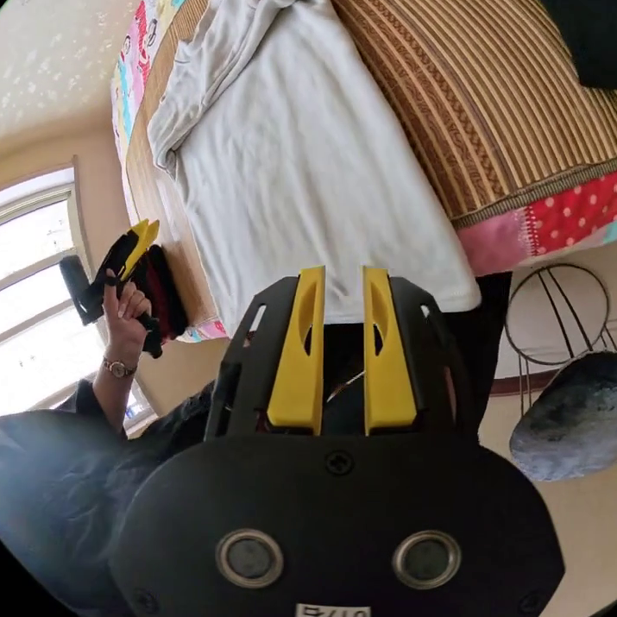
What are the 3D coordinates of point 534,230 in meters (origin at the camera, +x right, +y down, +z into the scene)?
(0.221, -0.069, 0.157)

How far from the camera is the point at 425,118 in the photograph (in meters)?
0.171

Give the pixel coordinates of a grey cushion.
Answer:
[590,415]

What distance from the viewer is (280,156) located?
1.008ft

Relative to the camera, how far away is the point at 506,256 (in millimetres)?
190

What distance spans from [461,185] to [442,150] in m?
0.041

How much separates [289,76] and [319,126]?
0.105m

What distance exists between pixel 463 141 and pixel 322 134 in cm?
17.3

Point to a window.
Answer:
[2,304]

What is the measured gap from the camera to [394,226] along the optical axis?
0.783 feet

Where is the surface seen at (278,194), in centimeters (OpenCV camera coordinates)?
(-5.0, -17.2, 33.8)

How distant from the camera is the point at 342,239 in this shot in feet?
0.972

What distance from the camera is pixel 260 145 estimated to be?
1.050ft

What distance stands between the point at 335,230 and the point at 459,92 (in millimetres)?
219

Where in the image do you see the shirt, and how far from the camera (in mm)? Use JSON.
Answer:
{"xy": [287, 138], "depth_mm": 285}

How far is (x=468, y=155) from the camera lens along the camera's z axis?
0.164m

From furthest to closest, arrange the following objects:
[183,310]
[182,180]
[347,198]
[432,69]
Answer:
[183,310], [182,180], [347,198], [432,69]

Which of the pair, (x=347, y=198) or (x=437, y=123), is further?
(x=347, y=198)

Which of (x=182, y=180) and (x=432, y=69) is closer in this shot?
(x=432, y=69)

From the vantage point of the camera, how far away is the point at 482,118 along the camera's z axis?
5.34 inches
